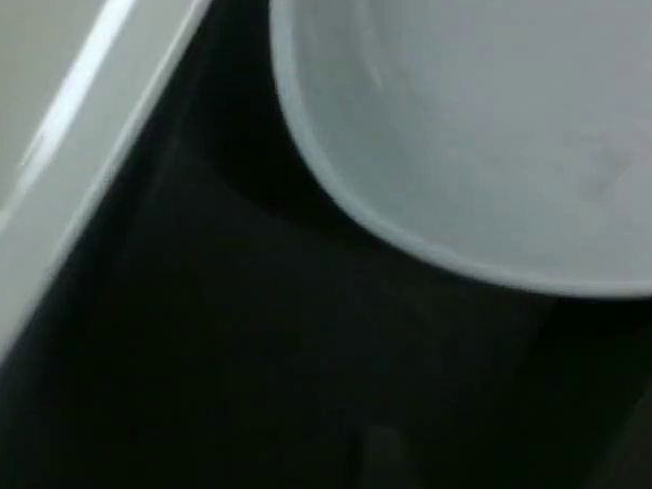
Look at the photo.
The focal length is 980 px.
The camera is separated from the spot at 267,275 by 0.22 m.
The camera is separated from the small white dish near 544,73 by 0.24 m.
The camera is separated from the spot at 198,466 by 0.22 m.
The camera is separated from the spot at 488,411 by 0.24 m.
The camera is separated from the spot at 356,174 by 0.20 m.
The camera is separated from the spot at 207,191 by 0.21 m.
